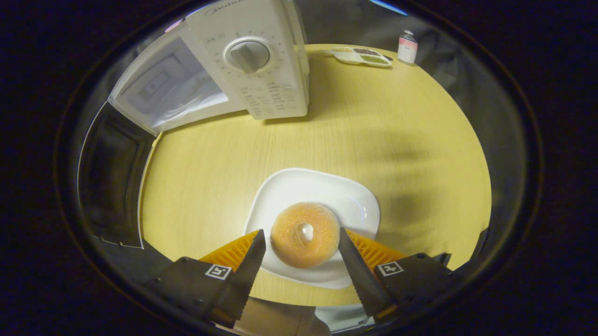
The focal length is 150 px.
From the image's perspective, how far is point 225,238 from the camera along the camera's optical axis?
0.172 meters

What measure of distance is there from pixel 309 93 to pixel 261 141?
131 millimetres

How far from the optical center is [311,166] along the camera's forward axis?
7.32 inches

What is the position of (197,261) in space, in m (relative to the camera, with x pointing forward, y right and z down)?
(0.064, -0.069, 0.069)

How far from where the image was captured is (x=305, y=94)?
17.5cm

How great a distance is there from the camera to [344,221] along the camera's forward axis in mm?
155

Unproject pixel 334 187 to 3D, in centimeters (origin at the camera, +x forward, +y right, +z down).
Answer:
(17.0, 4.1, 2.1)

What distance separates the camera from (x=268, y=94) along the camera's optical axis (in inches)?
6.17

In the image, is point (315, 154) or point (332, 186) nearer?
point (332, 186)

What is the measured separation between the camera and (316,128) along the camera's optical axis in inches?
8.05

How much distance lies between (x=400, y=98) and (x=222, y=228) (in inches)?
15.28

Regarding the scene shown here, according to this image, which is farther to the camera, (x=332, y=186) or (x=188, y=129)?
(x=188, y=129)

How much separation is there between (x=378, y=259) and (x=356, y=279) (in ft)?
0.076

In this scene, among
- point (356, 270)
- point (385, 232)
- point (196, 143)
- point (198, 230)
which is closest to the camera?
point (356, 270)

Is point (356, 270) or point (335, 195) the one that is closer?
point (356, 270)

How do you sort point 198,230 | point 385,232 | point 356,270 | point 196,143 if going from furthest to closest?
point 196,143 → point 198,230 → point 385,232 → point 356,270

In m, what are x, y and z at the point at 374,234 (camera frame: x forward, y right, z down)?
(0.143, 0.086, 0.083)

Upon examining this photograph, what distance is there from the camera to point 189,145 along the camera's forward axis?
242mm

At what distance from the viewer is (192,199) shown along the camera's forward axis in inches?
7.88

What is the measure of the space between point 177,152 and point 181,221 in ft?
0.549

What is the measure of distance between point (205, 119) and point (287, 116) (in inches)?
7.73

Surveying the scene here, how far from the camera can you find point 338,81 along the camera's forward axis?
0.768 ft

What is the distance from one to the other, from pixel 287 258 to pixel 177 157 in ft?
1.000
